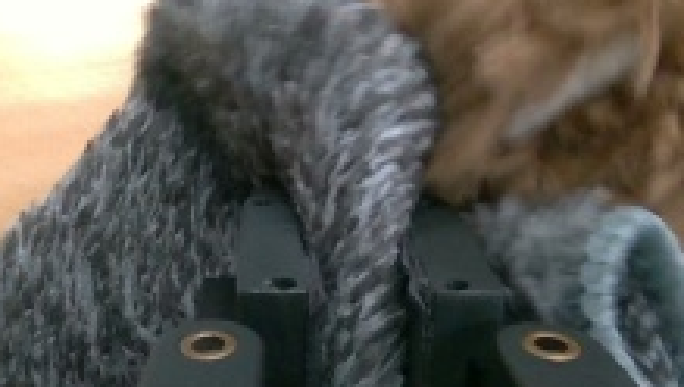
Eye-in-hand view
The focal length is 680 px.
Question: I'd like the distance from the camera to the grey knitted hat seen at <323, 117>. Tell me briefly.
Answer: 10.3 centimeters.

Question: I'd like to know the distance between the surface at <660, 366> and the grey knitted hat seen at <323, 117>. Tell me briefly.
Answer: I get 6.1 centimeters.

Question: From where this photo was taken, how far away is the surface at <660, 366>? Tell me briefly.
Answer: It's 9.8 centimeters away.

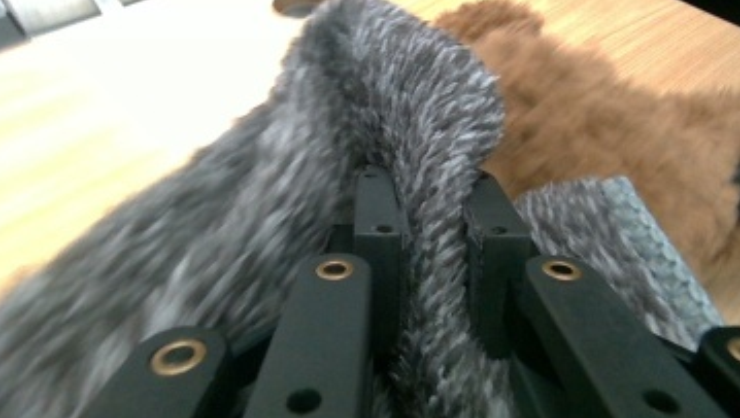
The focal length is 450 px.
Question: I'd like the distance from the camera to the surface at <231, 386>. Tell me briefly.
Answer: 6.4 centimeters.

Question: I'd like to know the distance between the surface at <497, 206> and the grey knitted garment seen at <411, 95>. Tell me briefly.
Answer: I get 3.2 centimeters.

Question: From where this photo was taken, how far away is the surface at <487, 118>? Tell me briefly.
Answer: It's 9.6 centimeters away.

